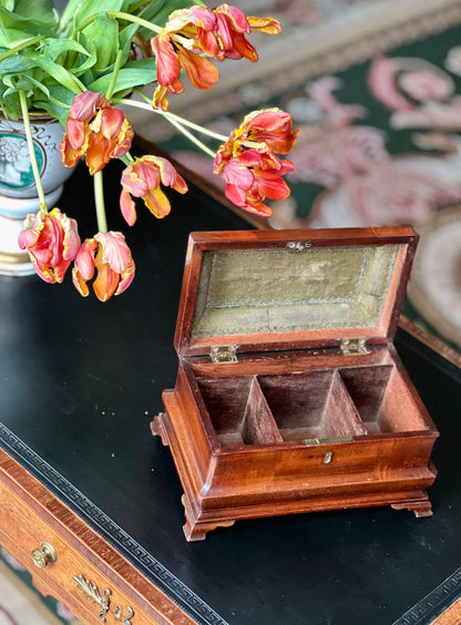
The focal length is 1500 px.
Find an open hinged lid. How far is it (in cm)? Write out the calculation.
Location: (293, 288)
Edge pixels: (180, 304), (408, 273)
Size in pixels = √((408 - 180)² + (304 - 273)²) = 230 px
Actual size ≈ 22.3 cm
Depth = focal length · actual size / size in pixels = 1500 · 22.3 / 230 = 145.4 cm
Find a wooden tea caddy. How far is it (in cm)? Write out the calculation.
Location: (295, 378)
Edge pixels: (286, 513), (301, 232)
Size in pixels = √((301 - 286)² + (513 - 232)²) = 281 px
Actual size ≈ 27.0 cm
Depth = focal length · actual size / size in pixels = 1500 · 27.0 / 281 = 144.1 cm
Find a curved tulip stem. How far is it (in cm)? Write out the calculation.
Location: (32, 150)
Edge pixels: (20, 91), (43, 209)
Size in pixels = √((43 - 20)² + (209 - 91)²) = 120 px
Actual size ≈ 11.1 cm
Depth = focal length · actual size / size in pixels = 1500 · 11.1 / 120 = 138.8 cm
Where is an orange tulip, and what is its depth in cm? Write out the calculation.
Location: (202, 45)
Edge pixels: (157, 72), (276, 20)
Size in pixels = √((276 - 157)² + (72 - 20)²) = 130 px
Actual size ≈ 10.6 cm
Depth = focal length · actual size / size in pixels = 1500 · 10.6 / 130 = 122.3 cm
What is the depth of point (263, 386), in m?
1.455
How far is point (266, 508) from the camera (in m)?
1.381
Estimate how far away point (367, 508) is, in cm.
143.4
